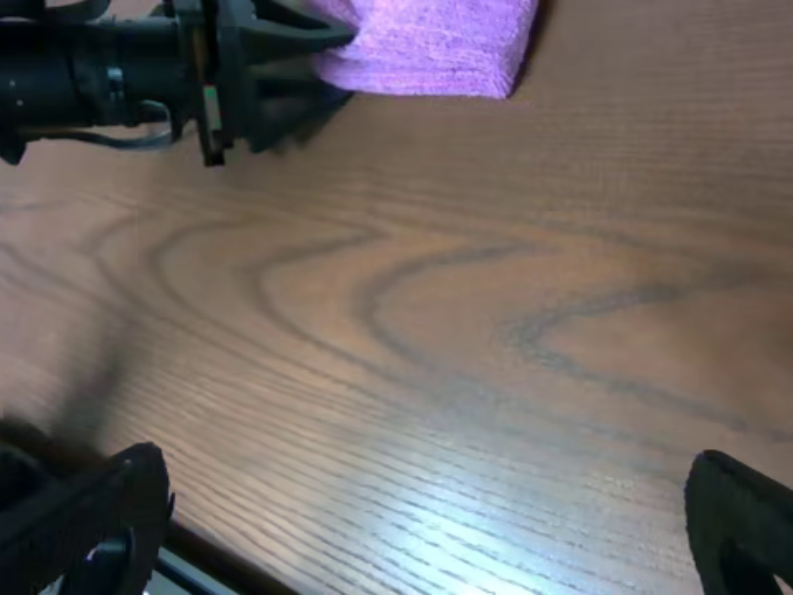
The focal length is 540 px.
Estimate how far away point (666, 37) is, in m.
0.267
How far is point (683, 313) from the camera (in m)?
0.230
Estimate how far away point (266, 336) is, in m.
0.336
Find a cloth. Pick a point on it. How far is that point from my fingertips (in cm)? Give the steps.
Where the fingertips would meet: pixel (420, 492), depth ≈ 9.5 cm
Cloth: pixel (435, 47), depth ≈ 30.7 cm
Forward = object depth − fingertip depth = 30.7 − 9.5 = 21.2 cm
Right of the fingertips ≈ 0.8 cm
Down from the fingertips ≈ -17.7 cm
Distance = √(forward² + right² + down²) = √(21.2² + 0.8² + (-17.7)²) = 27.6 cm
